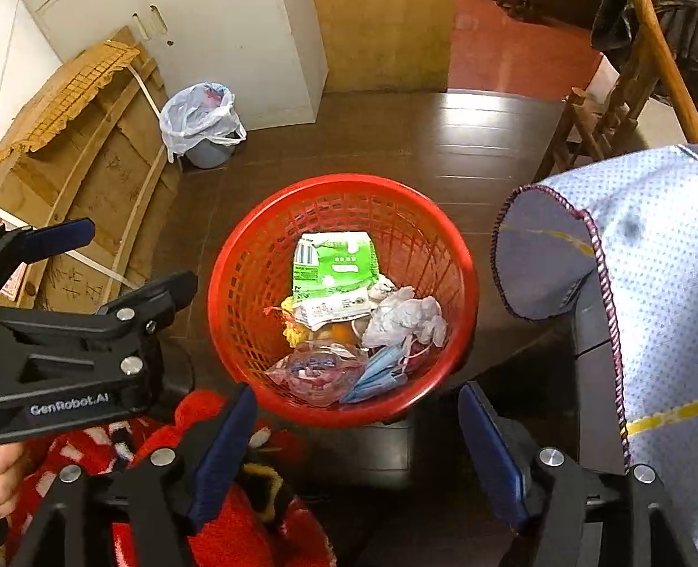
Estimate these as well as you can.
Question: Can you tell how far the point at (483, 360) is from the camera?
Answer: 0.760 m from the camera.

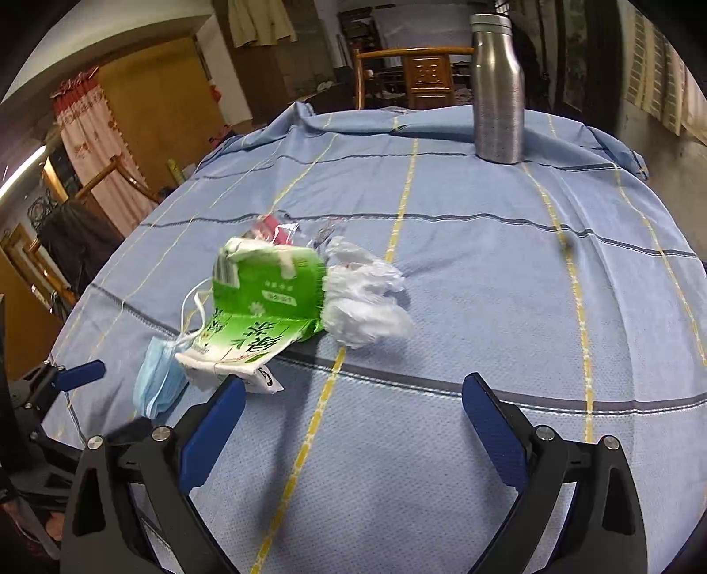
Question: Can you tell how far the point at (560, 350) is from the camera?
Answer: 0.129 m from the camera.

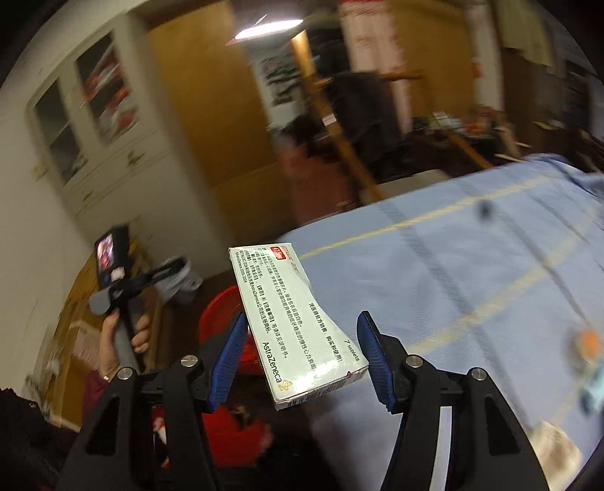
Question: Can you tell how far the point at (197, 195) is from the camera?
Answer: 1.180 m from the camera.

